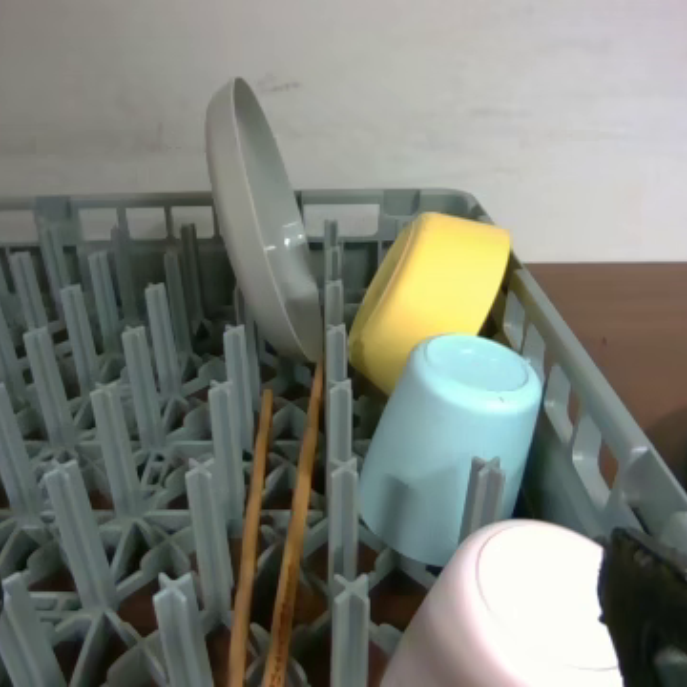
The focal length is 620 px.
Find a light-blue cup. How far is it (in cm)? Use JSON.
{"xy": [458, 418], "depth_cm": 24.3}
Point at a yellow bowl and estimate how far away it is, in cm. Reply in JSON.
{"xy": [437, 279], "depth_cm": 31.0}
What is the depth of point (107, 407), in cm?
28.0
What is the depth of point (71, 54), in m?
0.534
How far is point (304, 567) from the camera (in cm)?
28.5
